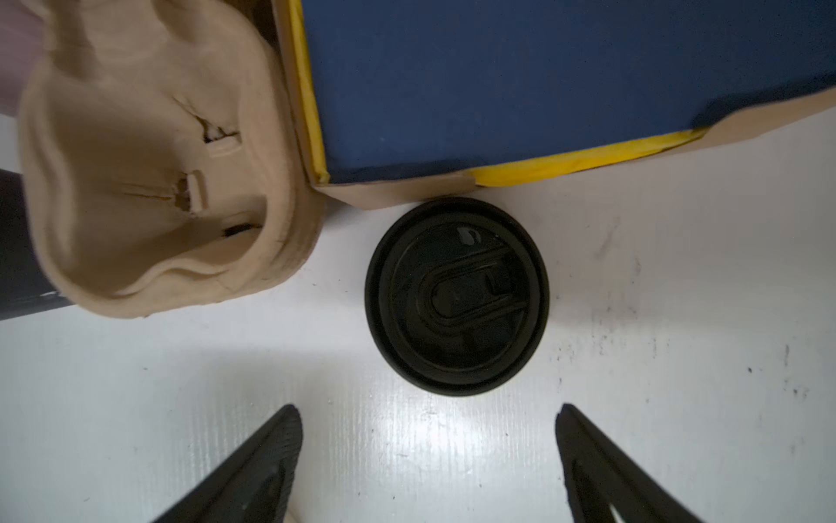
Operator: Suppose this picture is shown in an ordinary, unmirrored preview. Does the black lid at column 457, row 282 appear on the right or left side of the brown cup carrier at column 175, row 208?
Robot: right
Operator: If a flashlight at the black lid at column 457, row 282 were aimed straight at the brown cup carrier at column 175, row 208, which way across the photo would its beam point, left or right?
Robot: left
